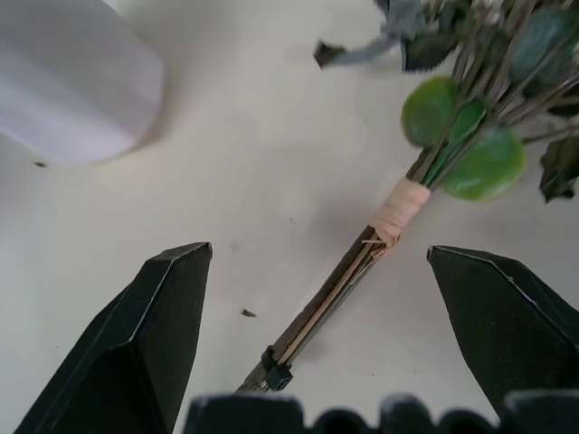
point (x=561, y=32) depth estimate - 4.2 inches.
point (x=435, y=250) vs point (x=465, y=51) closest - Point (x=435, y=250).
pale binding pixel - (x=399, y=208)
